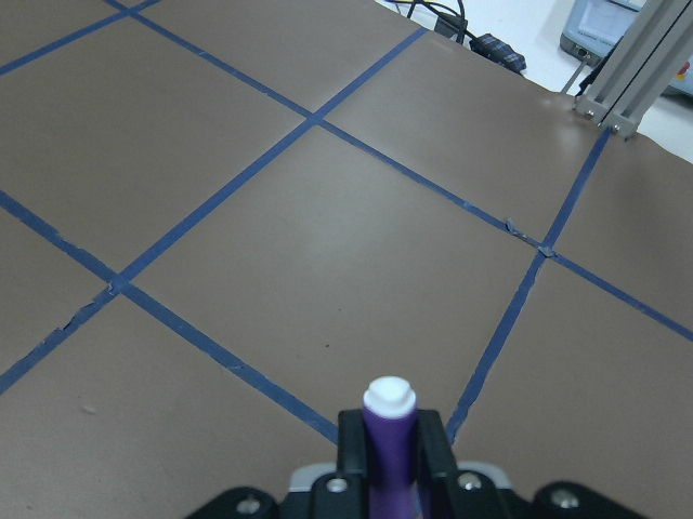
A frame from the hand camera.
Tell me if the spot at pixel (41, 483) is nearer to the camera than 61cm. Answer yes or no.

Yes

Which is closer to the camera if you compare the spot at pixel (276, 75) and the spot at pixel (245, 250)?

The spot at pixel (245, 250)

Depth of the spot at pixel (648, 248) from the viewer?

46.2cm

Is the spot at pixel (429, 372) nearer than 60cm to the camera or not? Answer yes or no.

Yes

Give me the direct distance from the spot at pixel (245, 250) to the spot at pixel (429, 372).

16.3cm

